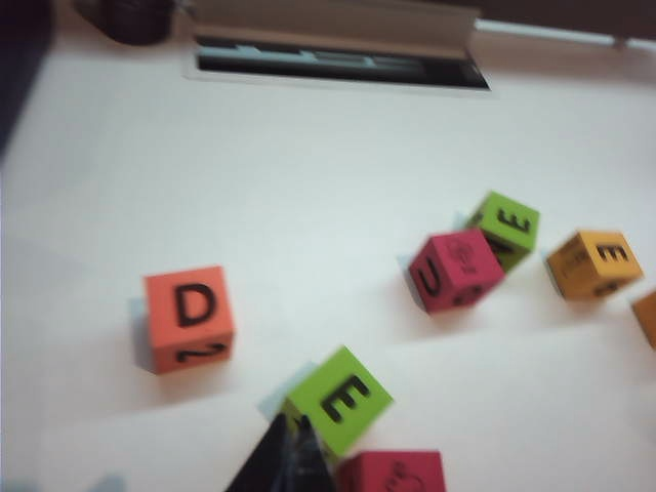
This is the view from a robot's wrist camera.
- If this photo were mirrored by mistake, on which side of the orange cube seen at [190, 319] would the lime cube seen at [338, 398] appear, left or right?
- left
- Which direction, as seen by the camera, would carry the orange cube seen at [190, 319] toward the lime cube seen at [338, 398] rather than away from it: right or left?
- right
